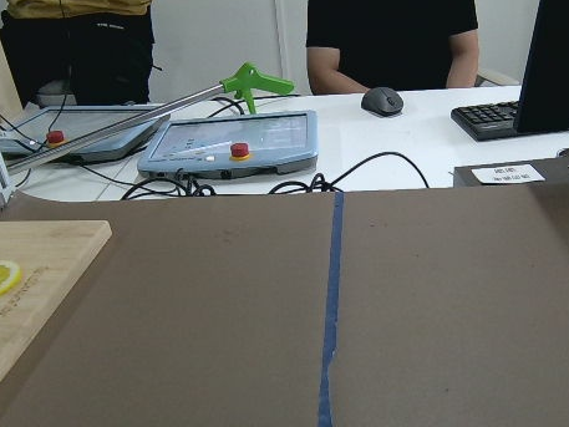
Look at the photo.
the surface at (320, 42) observed depth: 163.5 cm.
nearer item, the surface at (71, 280) vs the surface at (39, 381): The surface at (39, 381).
the surface at (39, 381) to the surface at (0, 315) straight line: 7.8 cm.
the surface at (379, 380) depth: 38.9 cm.
farther from camera (the surface at (0, 315) vs the surface at (250, 208)): The surface at (250, 208).
